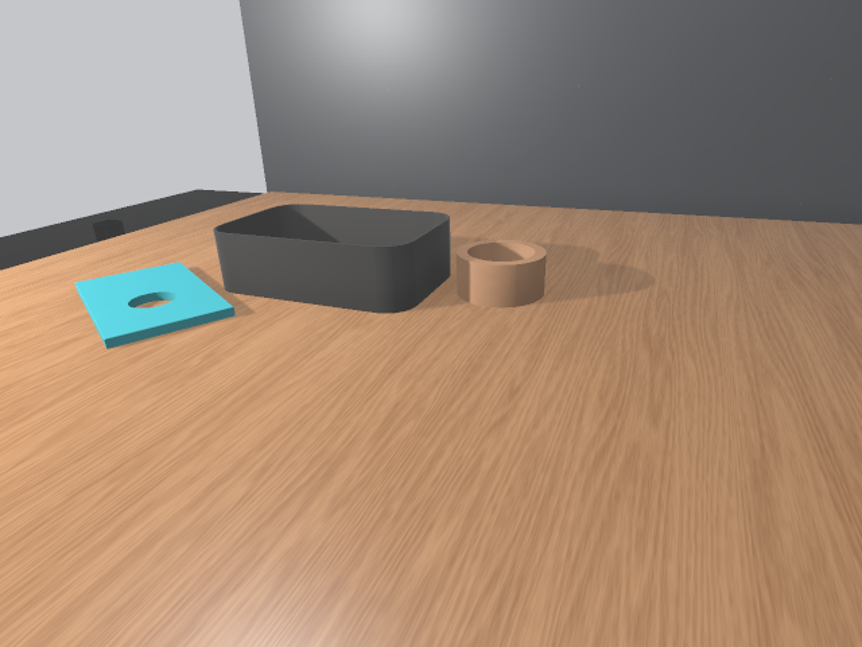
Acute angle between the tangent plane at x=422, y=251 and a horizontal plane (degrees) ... 90
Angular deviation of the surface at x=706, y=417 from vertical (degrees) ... 90
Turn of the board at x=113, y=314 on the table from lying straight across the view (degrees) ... 53
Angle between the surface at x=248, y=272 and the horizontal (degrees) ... 90
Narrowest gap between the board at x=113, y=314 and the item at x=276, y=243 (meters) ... 0.018
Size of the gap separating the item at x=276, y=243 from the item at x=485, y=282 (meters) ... 0.024
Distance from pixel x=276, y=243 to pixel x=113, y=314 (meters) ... 0.185
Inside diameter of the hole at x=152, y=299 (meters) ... 0.051
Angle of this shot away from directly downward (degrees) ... 66
